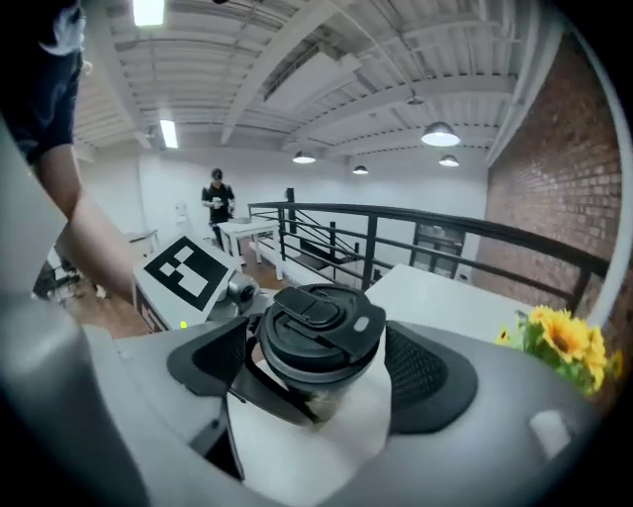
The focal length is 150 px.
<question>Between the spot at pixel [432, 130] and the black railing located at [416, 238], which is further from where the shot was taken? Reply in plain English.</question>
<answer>The black railing located at [416, 238] is the more distant one.</answer>
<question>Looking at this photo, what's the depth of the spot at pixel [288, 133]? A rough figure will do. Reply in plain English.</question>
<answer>3.4 metres.</answer>
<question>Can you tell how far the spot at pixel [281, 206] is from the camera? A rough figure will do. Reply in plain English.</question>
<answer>Depth: 1.9 metres.</answer>
